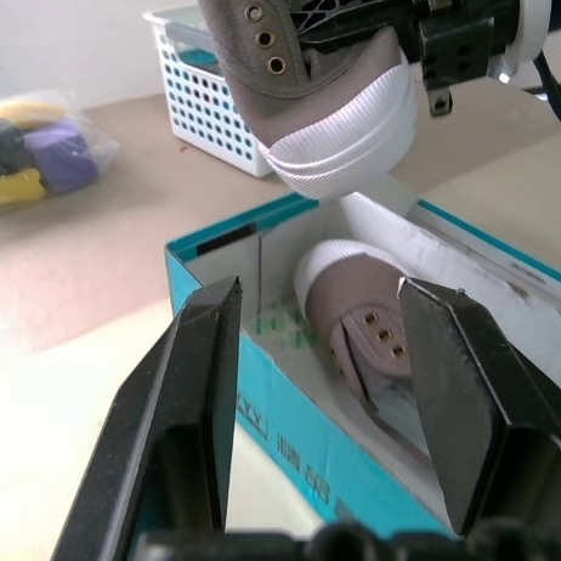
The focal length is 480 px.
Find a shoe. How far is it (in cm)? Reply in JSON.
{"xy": [332, 118], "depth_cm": 16.5}
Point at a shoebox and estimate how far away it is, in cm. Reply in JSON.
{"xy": [296, 408], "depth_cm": 19.4}
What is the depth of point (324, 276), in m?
0.271
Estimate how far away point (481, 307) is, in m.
0.080
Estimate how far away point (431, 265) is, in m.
0.264
